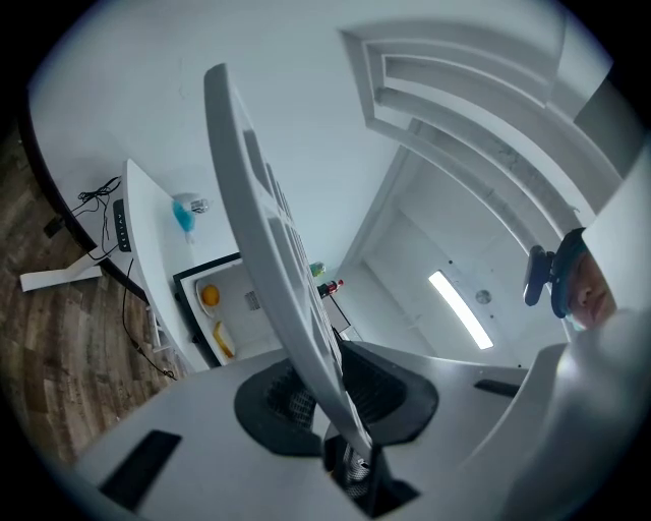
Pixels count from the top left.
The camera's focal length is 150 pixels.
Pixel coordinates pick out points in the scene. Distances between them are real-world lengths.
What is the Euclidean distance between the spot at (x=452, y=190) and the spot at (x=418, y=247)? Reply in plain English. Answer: Straight line: 3.7 feet.
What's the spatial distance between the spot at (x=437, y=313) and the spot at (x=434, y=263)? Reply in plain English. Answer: approx 3.0 feet
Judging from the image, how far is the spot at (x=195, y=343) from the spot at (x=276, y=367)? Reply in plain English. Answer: Somewhere around 1.4 feet.
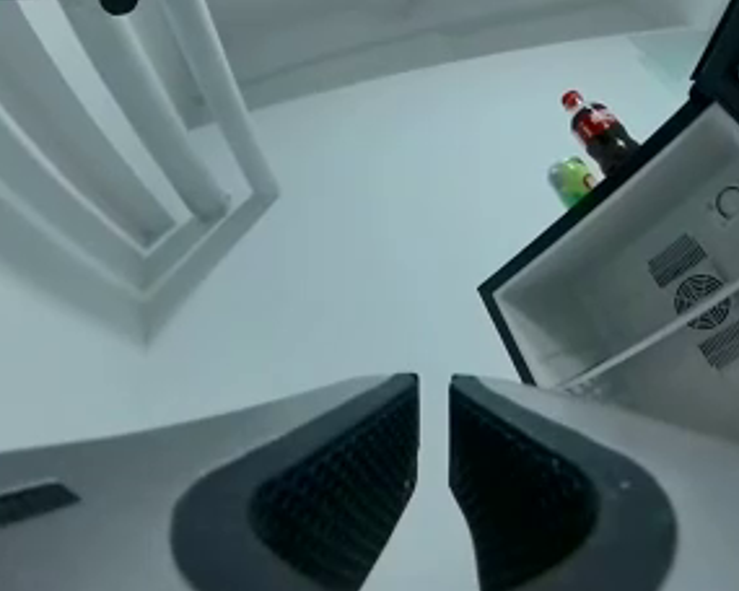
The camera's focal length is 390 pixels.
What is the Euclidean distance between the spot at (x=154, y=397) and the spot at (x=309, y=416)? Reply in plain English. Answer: Straight line: 4.3 feet.
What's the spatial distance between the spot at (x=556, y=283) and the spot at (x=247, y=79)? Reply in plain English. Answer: approx 6.3 feet
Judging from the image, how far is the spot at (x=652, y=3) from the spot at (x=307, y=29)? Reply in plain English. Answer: Somewhere around 7.4 feet.
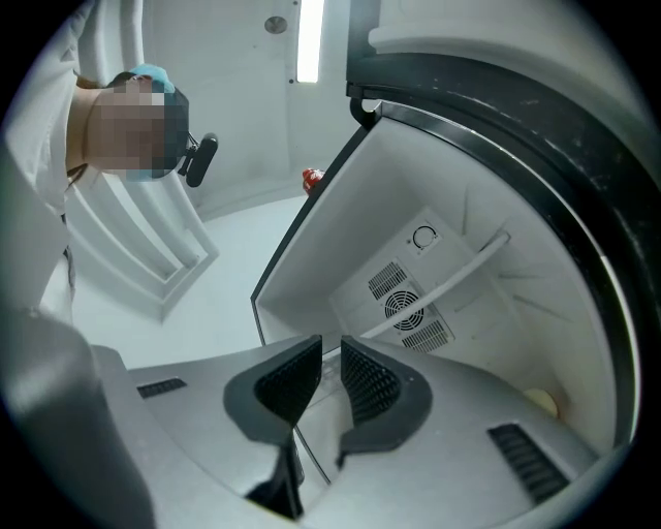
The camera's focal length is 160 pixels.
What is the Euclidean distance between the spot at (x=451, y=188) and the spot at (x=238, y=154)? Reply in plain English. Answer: Straight line: 7.3 feet.
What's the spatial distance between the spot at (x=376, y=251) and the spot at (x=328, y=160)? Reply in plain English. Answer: approx 7.7 feet
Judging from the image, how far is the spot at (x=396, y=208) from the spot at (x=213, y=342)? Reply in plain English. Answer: Somewhere around 3.6 feet.
